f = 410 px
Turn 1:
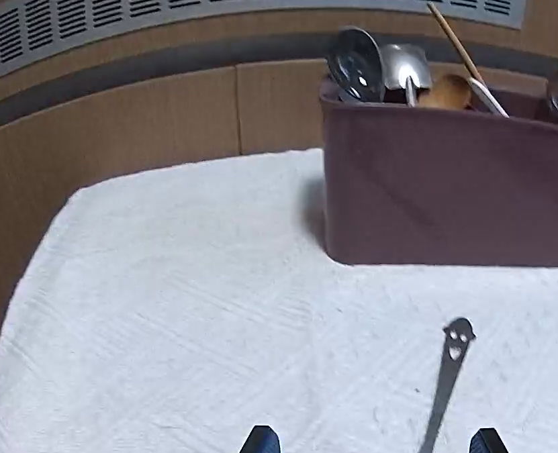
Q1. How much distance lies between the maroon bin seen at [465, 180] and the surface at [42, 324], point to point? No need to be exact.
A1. 0.27 m.

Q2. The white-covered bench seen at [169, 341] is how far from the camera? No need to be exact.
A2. 0.21 m.

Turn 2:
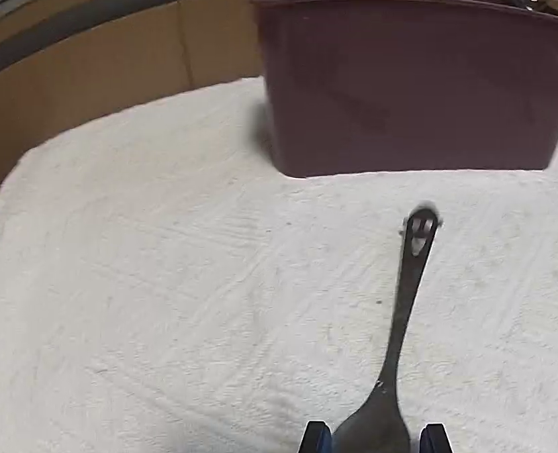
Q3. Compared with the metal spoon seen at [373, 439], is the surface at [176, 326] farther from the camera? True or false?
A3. True.

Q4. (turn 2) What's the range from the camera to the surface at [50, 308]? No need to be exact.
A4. 0.19 m.

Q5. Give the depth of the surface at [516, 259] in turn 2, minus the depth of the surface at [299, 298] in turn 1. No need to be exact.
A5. -0.06 m.

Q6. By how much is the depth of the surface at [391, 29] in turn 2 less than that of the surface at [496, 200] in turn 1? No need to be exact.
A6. 0.04 m.

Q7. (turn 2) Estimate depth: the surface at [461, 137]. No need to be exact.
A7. 0.21 m.

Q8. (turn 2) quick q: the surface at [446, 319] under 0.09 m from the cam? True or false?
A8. False.

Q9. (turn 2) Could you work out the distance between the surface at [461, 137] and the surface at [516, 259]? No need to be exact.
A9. 0.08 m.

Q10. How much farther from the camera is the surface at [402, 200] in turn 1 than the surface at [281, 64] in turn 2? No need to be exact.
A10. 0.03 m.

